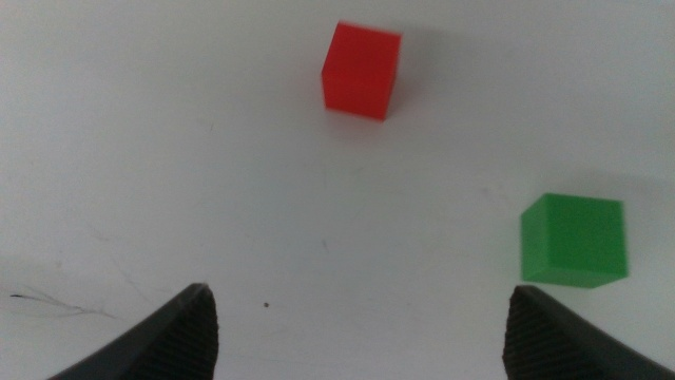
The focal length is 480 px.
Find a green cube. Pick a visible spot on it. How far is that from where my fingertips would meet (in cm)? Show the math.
Where the fingertips would meet: pixel (364, 316), depth: about 11.9 cm
Green cube: pixel (573, 242), depth: about 30.5 cm
Forward = object depth - fingertip depth = 30.5 - 11.9 = 18.6 cm
Right of the fingertips: about 14.3 cm
Down from the fingertips: about 0.2 cm
Straight-line distance = sqrt(forward^2 + right^2 + down^2) = sqrt(18.6^2 + 14.3^2 + 0.2^2) = 23.5 cm
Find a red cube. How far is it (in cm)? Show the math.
Position in the image: (362, 58)
Edge pixels: (350, 112), (369, 27)
Size in the image = sqrt((369 - 350)^2 + (112 - 27)^2) = 87 px
Real size: about 6.5 cm
Distance = focal length * real size / size in the image = 480 * 6.5 / 87 = 35.9 cm
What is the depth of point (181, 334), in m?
0.094
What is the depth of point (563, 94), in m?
0.398
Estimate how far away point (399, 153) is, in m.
0.382
